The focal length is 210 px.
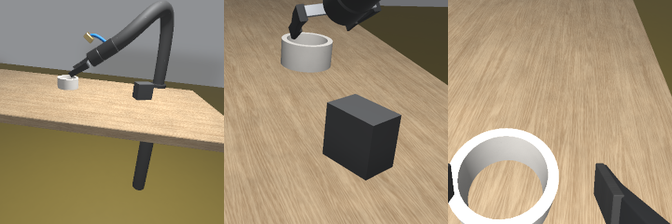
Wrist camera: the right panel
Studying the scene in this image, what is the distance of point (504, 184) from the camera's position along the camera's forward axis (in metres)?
0.21

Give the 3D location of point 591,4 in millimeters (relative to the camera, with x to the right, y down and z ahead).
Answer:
(84, -297, 592)

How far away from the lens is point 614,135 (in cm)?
28.3

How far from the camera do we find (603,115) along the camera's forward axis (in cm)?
30.6

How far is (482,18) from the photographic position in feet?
1.47

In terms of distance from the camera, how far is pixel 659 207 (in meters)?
0.23

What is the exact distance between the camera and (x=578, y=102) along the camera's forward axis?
1.035 feet

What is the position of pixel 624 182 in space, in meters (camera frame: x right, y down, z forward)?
(0.073, 0.081, 0.238)

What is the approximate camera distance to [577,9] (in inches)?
21.74

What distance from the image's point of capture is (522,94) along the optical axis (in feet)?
1.01

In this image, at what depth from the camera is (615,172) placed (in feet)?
0.80
